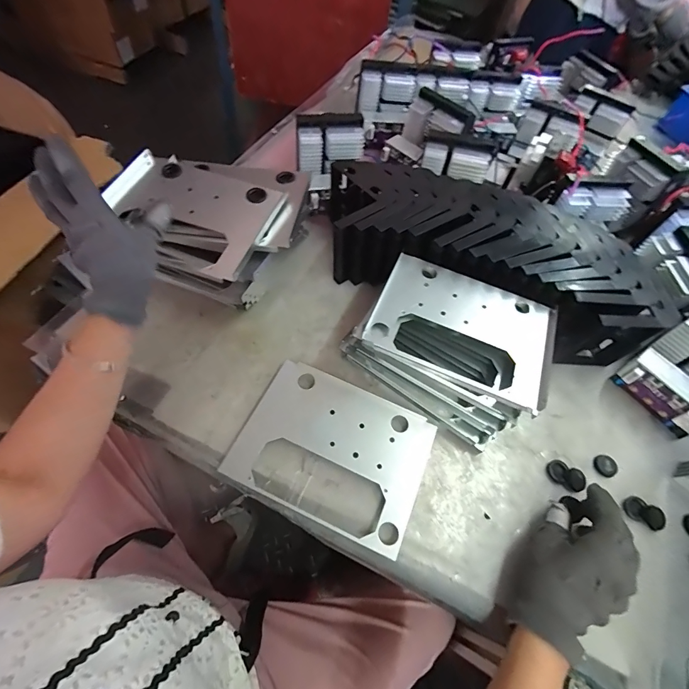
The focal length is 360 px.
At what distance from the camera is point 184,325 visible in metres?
0.460

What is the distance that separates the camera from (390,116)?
0.686 metres

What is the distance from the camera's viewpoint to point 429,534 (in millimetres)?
370

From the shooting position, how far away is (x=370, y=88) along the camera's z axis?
0.655 metres

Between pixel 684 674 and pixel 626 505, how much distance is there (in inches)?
5.67

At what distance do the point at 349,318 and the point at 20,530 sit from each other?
39.2 cm

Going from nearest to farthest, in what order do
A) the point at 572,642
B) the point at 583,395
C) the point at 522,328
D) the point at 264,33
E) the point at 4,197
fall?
the point at 572,642
the point at 522,328
the point at 583,395
the point at 4,197
the point at 264,33

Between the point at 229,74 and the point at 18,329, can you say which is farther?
the point at 229,74

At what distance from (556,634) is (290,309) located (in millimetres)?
435

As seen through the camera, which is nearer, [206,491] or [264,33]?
[206,491]

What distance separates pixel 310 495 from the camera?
38.1 centimetres

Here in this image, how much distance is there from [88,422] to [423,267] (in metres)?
0.400

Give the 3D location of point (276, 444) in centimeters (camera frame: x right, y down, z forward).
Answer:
(-7.5, 11.0, 40.0)

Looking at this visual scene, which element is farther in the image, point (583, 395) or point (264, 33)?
point (264, 33)

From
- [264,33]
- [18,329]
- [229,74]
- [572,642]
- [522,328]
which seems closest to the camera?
[572,642]

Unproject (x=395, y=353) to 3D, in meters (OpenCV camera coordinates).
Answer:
(0.056, 0.010, 0.402)

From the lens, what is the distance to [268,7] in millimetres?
1041

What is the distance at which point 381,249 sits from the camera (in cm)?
47.2

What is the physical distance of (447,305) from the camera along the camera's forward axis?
1.411ft

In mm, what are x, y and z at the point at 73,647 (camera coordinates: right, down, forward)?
(-172, 192, 228)

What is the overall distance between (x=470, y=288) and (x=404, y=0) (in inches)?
44.38

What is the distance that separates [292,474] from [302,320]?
0.202m

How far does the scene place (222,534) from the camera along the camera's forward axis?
2.726 feet
